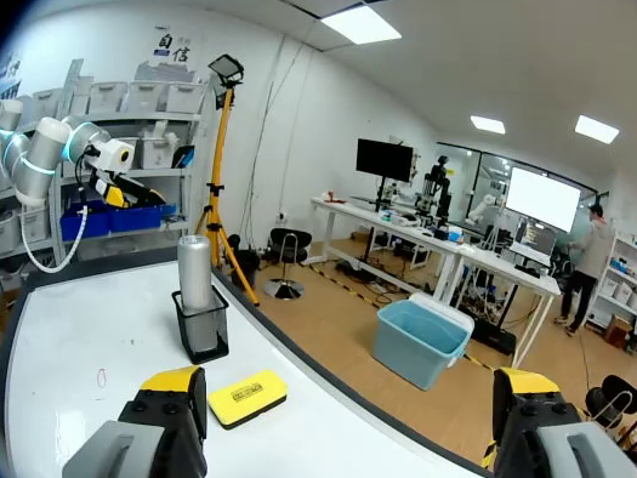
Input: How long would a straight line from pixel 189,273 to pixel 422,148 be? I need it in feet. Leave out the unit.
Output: 18.4
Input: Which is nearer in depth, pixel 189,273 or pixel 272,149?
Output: pixel 189,273
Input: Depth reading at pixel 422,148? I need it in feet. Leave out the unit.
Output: 16.3
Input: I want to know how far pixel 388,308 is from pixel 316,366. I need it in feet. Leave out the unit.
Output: 4.0
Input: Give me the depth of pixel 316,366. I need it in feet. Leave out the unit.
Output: 1.3
